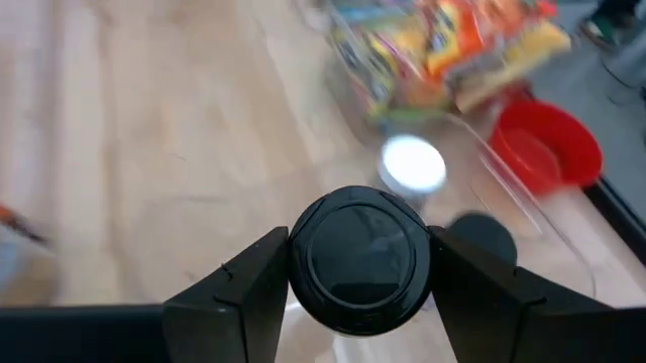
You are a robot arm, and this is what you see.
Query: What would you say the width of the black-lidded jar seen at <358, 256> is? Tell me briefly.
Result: Maybe 3.9 cm.
